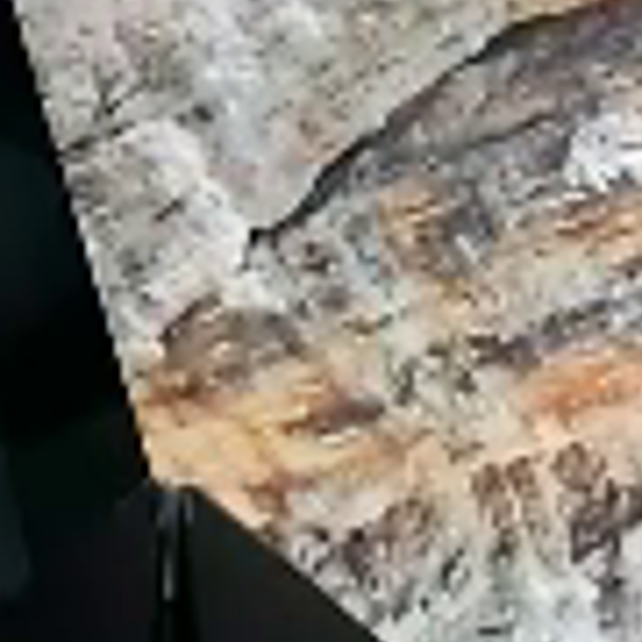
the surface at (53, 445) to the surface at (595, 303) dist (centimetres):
15.7
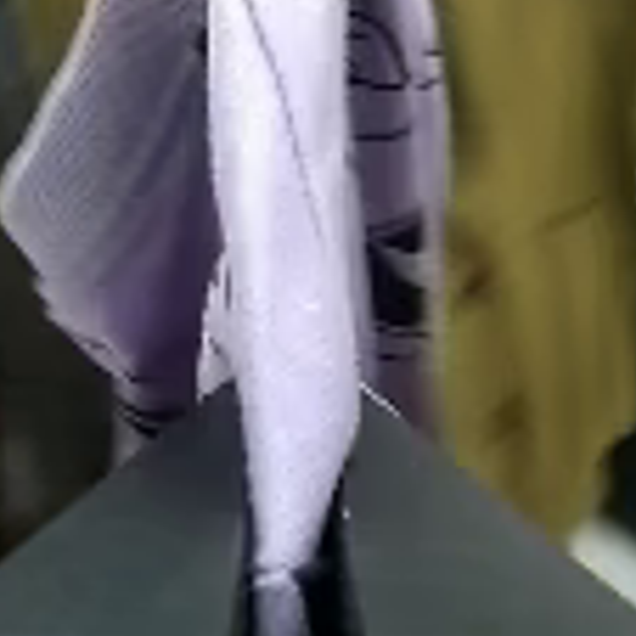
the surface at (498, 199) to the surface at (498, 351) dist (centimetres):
10.5
